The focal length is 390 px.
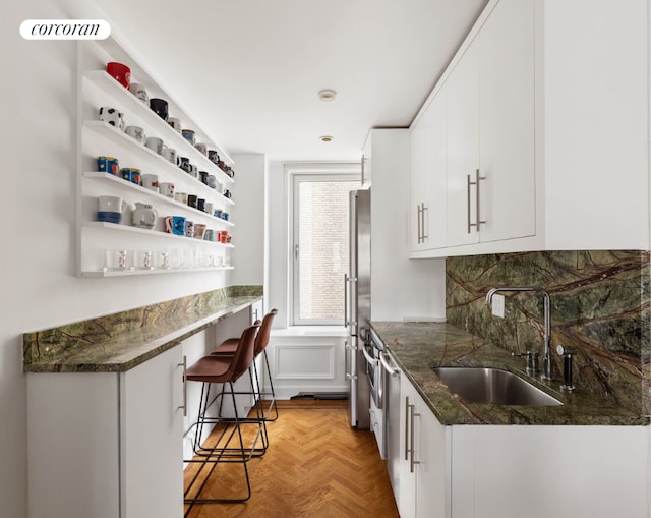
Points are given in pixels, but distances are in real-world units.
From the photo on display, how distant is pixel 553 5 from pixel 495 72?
1.09 feet

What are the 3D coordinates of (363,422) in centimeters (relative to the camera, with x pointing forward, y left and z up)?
(320, -31, -135)

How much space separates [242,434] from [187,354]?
88cm

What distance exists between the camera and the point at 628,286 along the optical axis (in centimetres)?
120

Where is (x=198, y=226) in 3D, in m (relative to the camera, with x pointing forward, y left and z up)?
(2.77, 0.90, 0.23)

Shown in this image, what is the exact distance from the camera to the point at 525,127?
4.00 ft

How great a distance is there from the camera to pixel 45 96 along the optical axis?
142cm

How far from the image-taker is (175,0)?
62.2 inches

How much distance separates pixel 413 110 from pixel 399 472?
7.41 feet

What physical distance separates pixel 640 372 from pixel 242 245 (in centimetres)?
323

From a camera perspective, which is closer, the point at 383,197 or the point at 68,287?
the point at 68,287

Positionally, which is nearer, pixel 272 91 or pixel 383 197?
pixel 272 91

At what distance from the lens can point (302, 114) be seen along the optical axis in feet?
9.19

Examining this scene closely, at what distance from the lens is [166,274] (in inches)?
95.7

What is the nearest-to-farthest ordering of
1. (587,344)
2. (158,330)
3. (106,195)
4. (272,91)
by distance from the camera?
(587,344) < (106,195) < (158,330) < (272,91)

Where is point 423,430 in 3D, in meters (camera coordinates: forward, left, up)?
(1.39, -0.35, -0.62)

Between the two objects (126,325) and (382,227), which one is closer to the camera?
(126,325)

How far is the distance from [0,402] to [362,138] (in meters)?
2.89

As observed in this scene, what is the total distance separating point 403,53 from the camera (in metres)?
2.01

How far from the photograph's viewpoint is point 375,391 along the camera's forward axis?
2549 mm

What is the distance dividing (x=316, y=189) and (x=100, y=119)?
8.80ft

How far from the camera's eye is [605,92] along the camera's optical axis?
44.0 inches

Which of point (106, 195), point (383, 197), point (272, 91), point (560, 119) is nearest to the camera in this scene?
point (560, 119)
